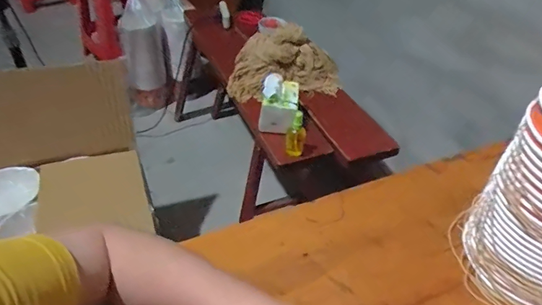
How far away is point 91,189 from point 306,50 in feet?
2.44

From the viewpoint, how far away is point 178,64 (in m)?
1.78

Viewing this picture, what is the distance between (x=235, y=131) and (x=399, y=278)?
1.40 meters

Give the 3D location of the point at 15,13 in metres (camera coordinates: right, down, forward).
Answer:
(-0.785, -0.428, 1.194)

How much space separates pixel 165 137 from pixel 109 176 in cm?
71.7

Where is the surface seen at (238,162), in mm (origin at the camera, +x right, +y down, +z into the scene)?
(-148, 43, 1776)

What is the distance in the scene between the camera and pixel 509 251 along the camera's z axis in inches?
19.02

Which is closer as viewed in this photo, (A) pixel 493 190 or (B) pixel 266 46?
(A) pixel 493 190

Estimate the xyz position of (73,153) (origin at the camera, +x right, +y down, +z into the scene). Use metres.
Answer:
(-0.509, 0.002, 1.007)

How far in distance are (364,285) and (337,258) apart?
0.05m

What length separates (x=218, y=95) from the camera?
6.330 feet

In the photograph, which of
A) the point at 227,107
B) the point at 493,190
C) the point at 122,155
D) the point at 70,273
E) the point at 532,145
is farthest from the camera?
the point at 227,107

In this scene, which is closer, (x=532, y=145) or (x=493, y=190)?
(x=532, y=145)

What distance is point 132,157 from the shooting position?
105.8cm

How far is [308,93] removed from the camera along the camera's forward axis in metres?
1.24

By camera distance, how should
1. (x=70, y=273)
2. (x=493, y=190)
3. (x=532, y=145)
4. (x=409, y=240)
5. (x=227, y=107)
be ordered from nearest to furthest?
(x=70, y=273)
(x=532, y=145)
(x=493, y=190)
(x=409, y=240)
(x=227, y=107)

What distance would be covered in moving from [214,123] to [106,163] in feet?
2.82

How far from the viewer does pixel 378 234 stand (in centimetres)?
55.7

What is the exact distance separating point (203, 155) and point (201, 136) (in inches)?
3.82

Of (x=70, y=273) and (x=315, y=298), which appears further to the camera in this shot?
(x=315, y=298)

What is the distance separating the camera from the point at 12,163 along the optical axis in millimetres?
976

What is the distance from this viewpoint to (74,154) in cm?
100.9

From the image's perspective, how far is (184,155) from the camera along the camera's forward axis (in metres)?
1.78
